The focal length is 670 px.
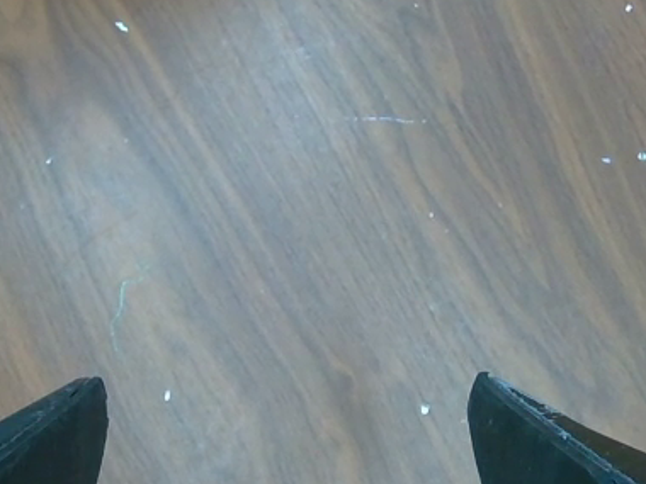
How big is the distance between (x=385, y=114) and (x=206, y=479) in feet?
0.732

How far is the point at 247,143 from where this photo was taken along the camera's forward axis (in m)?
0.380

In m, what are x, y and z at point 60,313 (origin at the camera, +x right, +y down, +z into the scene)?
(-0.148, 0.040, 0.369)

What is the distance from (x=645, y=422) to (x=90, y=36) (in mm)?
373

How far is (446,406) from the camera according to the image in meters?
0.353

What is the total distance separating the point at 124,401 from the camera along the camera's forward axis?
360 mm

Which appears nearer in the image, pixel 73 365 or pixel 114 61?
pixel 73 365

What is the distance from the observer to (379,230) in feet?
1.212

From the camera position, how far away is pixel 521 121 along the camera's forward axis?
0.376 m

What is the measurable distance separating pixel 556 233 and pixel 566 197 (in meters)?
0.020

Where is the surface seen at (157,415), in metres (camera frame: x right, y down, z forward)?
(-0.091, 0.095, 0.358)

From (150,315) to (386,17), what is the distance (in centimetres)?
21.2

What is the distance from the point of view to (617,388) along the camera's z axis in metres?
0.352

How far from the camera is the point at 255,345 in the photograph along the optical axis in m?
0.362

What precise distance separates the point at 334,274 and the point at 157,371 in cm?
11.1

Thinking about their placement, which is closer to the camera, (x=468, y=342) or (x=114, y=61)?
(x=468, y=342)

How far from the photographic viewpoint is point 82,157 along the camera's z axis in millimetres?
382

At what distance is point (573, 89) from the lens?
1.240 feet

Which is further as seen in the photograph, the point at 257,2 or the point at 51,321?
the point at 257,2

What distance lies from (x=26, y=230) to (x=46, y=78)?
0.292 feet

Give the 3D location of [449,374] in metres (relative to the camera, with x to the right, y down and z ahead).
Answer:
(0.068, 0.071, 0.356)
